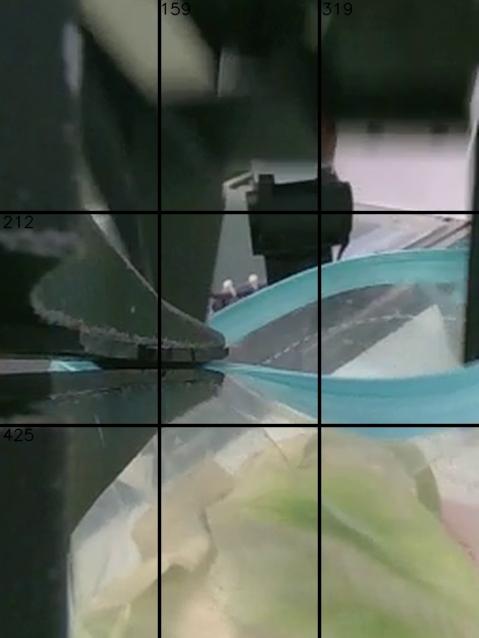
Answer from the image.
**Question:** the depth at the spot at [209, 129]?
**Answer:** around 223 mm

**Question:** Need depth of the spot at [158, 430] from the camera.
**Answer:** around 103 mm

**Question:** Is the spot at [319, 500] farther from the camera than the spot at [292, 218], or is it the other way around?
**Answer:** the spot at [292, 218]

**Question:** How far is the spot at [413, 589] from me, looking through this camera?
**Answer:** around 215 mm

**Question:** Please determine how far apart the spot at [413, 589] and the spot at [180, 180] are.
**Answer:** around 142 mm

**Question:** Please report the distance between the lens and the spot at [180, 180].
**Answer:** around 229 mm

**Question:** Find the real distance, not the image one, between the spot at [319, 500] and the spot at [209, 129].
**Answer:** around 119 mm

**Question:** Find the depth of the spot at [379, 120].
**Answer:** around 202 mm

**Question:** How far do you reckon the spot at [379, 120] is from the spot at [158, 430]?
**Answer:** around 130 mm

